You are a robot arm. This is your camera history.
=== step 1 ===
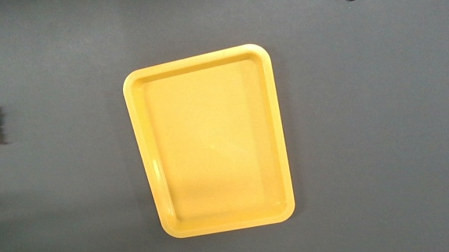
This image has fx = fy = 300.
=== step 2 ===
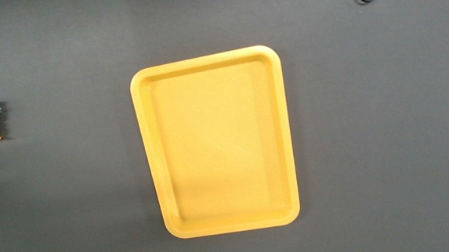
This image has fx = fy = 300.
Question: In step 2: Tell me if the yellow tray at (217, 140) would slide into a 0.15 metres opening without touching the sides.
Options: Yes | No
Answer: No

